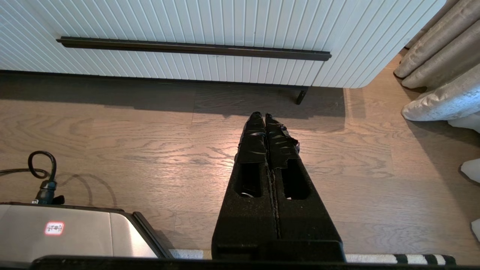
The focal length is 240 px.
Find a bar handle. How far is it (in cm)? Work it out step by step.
Pixel: (193, 48)
Edges: (57, 41), (331, 56)
Span in pixels = √((331 - 57)² + (56 - 41)²) = 274 px
Actual span ≈ 59.9 cm
Depth = focal length × actual span / span in pixels = 240 × 59.9 / 274 = 52.5 cm
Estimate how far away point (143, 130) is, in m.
0.744
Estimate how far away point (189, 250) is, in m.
0.628
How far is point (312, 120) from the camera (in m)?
0.758
